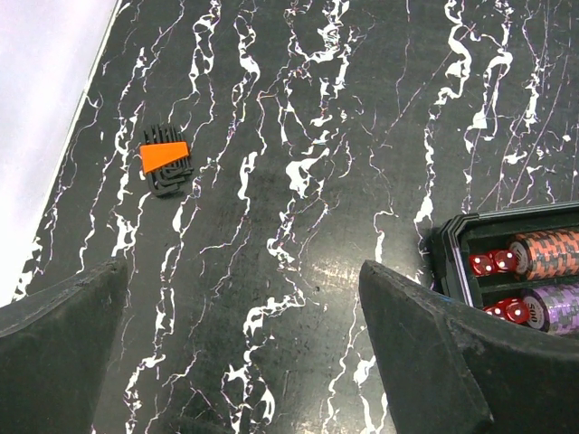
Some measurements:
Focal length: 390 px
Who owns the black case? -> I can't tell from the photo.
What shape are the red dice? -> They are little cubes with rounded corners.
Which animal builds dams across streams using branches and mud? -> The beaver
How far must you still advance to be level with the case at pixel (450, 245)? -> Roughly 10.5 cm.
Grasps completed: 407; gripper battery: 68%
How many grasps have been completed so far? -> 407 grasps
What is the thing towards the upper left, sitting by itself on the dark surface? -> It's a small black ribbed object with an orange piece across it.
